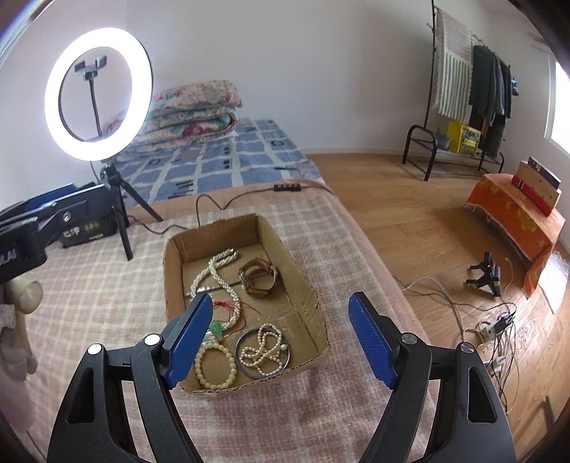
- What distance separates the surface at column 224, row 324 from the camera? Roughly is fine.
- 0.28 metres
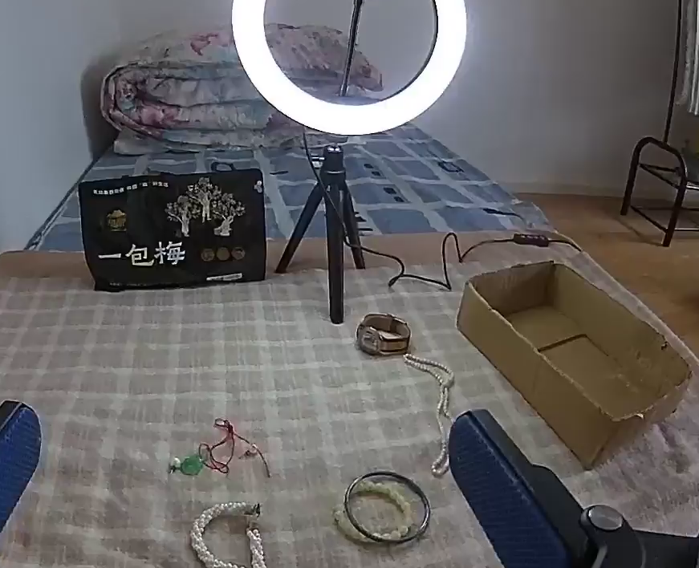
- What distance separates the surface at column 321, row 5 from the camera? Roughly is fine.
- 1.56 metres
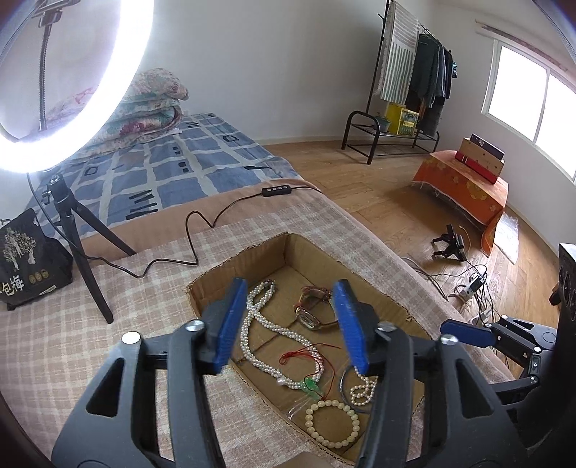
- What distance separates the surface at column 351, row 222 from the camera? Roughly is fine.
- 0.44 metres
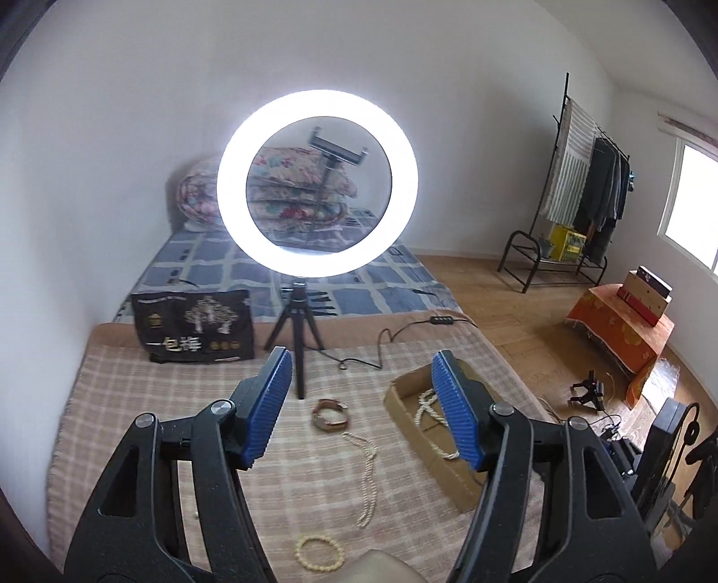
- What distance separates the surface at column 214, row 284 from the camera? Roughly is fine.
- 0.71 metres
